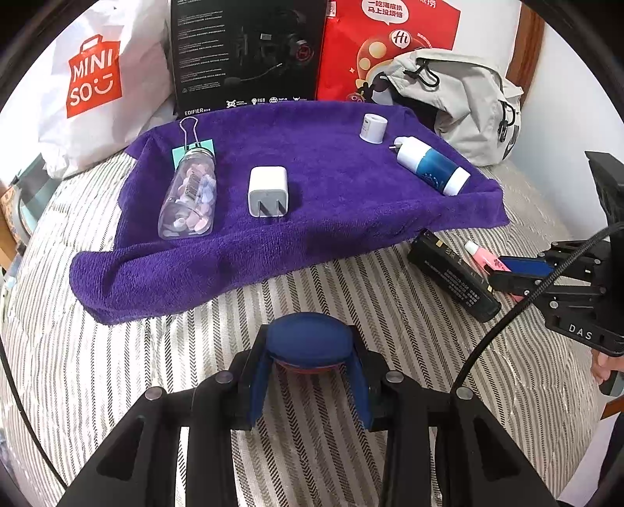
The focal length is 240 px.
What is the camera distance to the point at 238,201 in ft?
0.580

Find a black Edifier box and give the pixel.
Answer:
[250, 51]

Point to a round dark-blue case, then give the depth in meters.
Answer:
(310,339), 0.092 meters

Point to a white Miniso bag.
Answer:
(94,78)

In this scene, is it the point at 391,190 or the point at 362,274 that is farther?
the point at 391,190

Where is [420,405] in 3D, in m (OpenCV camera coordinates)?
(0.035, 0.042, 0.060)

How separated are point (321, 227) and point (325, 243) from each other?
1.3cm

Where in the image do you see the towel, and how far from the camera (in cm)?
[332,168], 21.2 cm

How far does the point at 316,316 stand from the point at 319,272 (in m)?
0.056

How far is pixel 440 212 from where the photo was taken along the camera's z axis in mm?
156

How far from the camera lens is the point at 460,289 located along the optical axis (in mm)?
140

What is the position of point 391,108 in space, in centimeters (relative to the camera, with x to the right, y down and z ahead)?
(11.8, -22.9, 26.8)

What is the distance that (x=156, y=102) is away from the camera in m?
0.218

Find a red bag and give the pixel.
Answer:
(374, 43)

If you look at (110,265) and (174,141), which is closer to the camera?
(110,265)

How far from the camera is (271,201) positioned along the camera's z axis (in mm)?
157

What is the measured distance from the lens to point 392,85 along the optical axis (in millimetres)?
276

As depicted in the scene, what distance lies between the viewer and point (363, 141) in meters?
0.255

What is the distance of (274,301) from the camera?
0.453 ft

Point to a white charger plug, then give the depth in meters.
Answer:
(268, 191), 0.150 meters

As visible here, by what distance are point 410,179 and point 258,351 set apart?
218 mm

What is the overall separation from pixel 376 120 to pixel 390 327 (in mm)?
236

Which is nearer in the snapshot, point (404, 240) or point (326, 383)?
point (326, 383)
